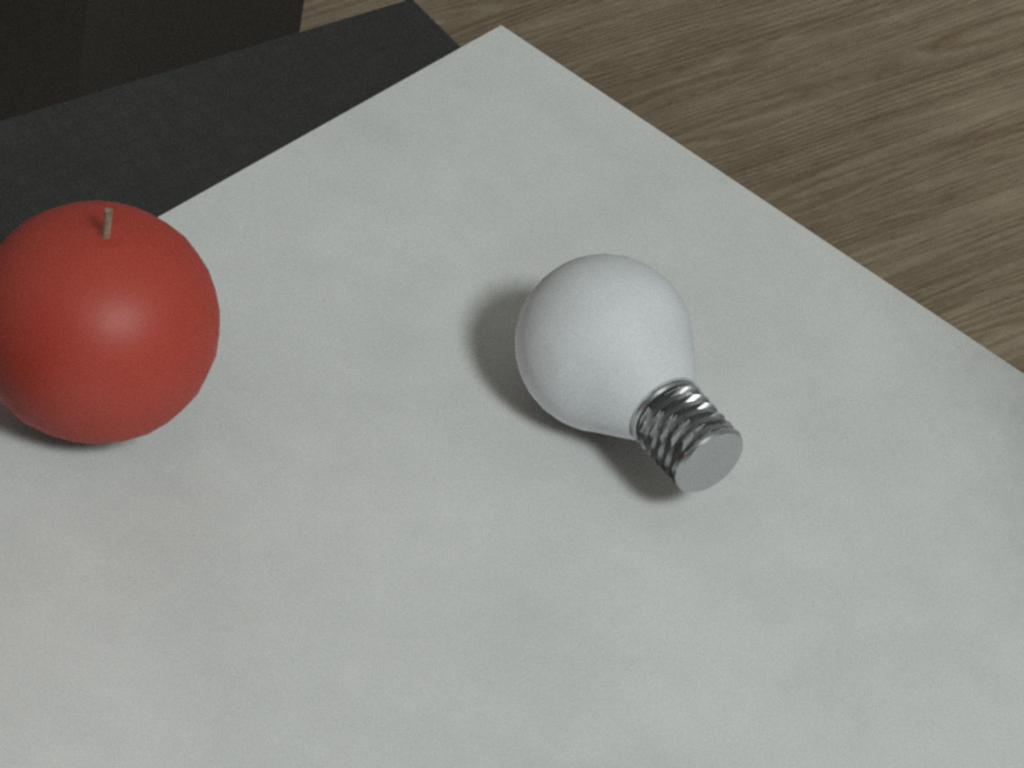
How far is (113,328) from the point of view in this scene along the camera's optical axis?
108.0cm

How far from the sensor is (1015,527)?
1166 mm

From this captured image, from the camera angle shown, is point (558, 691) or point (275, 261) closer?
point (558, 691)

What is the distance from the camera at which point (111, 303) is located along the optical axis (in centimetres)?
108.0

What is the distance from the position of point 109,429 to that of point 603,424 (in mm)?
155

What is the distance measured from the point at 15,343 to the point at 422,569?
0.140 meters

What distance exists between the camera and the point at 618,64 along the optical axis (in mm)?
2867

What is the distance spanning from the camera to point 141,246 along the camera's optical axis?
1.094m

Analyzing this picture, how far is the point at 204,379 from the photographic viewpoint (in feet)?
3.650

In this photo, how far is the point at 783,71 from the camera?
2.895m

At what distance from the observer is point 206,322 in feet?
3.614

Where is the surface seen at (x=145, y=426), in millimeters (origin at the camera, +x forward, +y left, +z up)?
(1104, 111, -13)

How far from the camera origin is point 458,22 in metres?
2.874

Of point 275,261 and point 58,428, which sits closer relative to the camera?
point 58,428

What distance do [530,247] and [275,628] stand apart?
8.02 inches

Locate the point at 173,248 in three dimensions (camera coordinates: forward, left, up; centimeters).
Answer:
(110.1, 10.2, 4.1)

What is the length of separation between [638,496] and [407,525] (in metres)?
0.077

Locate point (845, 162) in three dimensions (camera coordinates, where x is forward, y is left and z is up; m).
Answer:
(2.821, -0.257, 0.171)

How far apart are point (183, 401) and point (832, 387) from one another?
225 millimetres

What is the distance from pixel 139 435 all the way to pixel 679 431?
0.539ft

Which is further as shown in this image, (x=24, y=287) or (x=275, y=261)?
(x=275, y=261)
